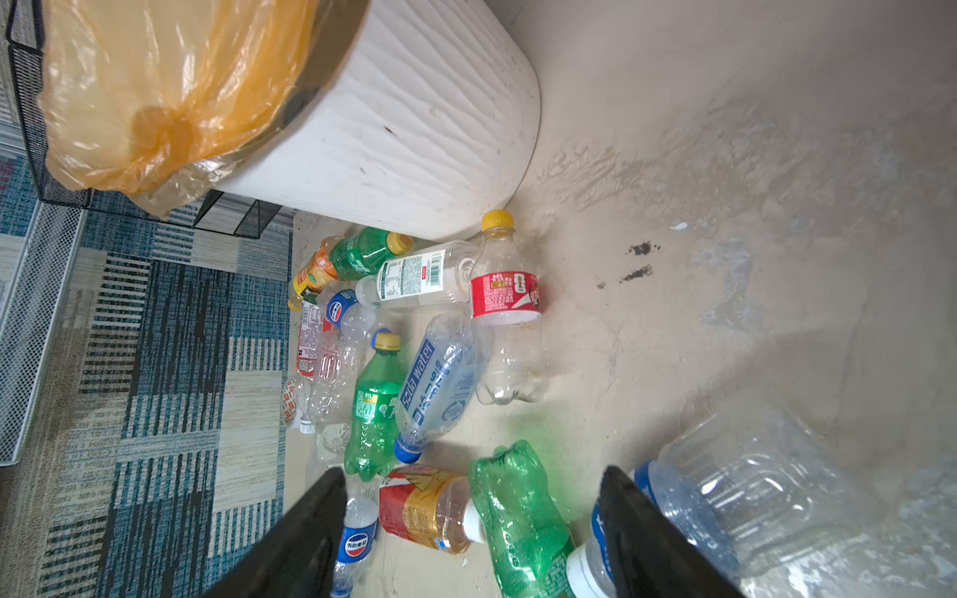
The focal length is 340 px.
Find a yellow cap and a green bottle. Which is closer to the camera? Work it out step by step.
Yellow cap: at (496, 219), depth ≈ 30.3 cm
Green bottle: at (526, 530), depth ≈ 23.4 cm
Depths: 23.4 < 30.3
Closer to the camera: green bottle
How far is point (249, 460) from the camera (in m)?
0.707
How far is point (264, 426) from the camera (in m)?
0.743
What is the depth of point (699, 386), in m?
0.218
